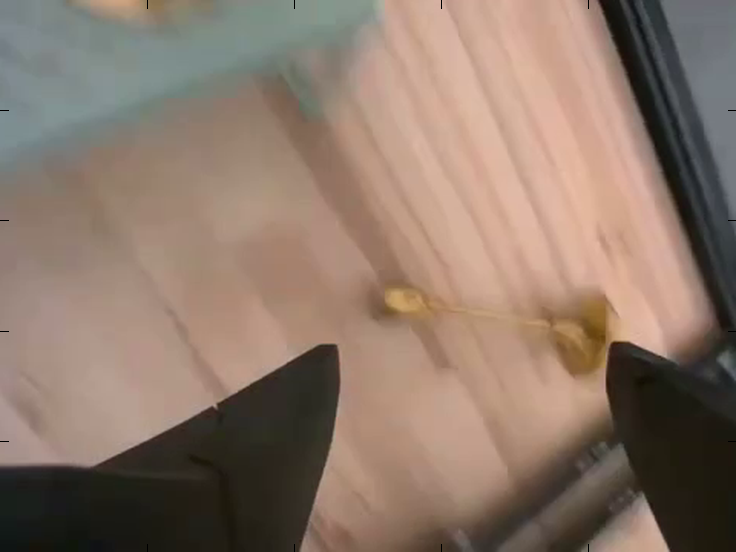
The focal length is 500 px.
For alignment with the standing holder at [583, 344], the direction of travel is right.
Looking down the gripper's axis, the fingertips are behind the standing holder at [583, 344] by 25.5 centimetres.
